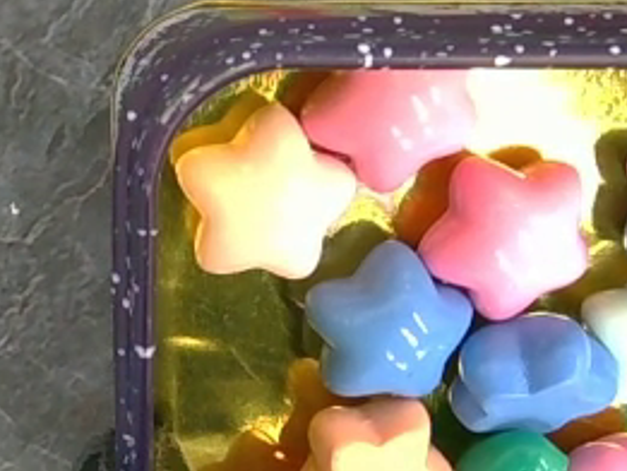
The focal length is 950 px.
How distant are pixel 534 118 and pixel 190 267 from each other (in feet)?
0.174

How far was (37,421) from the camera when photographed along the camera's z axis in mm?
165

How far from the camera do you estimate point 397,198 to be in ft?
0.461

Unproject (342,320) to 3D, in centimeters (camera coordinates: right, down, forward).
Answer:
(0.4, 1.2, 13.6)

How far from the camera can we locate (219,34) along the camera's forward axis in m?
0.100

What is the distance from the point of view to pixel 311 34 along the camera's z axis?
10.0 centimetres

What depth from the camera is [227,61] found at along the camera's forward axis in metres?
0.099

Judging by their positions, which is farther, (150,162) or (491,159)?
(491,159)

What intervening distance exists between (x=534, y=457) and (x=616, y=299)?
0.026m

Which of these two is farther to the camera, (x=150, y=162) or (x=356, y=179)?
(x=356, y=179)

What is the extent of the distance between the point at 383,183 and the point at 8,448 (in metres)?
0.086

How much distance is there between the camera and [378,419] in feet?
0.458

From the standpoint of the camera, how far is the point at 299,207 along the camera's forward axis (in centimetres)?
12.8

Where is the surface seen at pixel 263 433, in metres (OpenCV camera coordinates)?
(-0.008, 0.031, 0.149)

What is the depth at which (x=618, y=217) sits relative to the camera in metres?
0.151

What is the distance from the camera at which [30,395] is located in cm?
16.4

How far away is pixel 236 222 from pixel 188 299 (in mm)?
21

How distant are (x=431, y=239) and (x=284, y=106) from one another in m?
0.028

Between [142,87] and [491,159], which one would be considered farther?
[491,159]

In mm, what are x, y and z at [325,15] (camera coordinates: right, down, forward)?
(1, -23, 102)

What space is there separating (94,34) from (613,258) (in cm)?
8.7
